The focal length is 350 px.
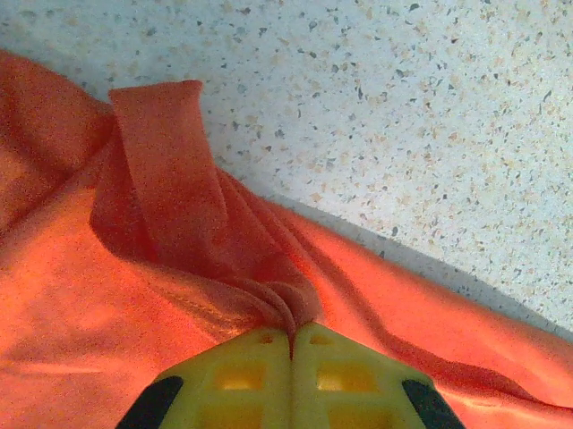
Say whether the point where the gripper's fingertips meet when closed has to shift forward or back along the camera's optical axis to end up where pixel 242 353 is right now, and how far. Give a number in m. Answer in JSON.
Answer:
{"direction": "back", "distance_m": 0.021}

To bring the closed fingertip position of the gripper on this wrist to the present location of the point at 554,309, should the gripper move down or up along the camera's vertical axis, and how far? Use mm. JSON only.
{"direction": "down", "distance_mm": 22}

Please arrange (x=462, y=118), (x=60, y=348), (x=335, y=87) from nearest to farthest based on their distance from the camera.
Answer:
(x=60, y=348)
(x=335, y=87)
(x=462, y=118)

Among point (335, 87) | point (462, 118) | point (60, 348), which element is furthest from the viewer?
point (462, 118)

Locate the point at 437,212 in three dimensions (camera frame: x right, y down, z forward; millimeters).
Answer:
(70, -1, 160)

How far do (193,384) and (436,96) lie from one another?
14.3 cm

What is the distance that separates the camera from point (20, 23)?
0.099m

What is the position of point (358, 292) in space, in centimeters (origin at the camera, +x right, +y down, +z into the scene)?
(2.9, 3.2, 14.0)

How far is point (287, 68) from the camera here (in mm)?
125

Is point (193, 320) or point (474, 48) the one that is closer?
point (193, 320)

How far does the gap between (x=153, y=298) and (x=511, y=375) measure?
181 mm

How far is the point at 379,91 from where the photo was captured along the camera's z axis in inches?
5.46

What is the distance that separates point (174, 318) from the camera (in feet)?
0.371

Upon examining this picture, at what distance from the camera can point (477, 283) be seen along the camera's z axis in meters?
0.178

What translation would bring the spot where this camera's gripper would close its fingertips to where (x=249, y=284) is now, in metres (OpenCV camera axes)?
(-0.011, -0.015, 0.001)

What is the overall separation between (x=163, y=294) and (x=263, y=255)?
0.032 meters

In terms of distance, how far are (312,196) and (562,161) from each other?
141 mm

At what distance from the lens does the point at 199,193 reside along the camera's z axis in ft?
0.330

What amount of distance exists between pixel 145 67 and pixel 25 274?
0.071 metres

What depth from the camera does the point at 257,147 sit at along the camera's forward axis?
0.128 metres

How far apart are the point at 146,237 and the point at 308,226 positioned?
5.9 cm

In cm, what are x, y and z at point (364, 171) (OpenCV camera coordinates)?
(3.2, -1.8, 14.4)

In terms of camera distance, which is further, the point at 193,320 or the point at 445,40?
the point at 445,40

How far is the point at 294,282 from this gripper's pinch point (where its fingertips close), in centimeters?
2.2

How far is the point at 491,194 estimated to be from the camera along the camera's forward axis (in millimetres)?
169

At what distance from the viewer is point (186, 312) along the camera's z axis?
0.101 metres
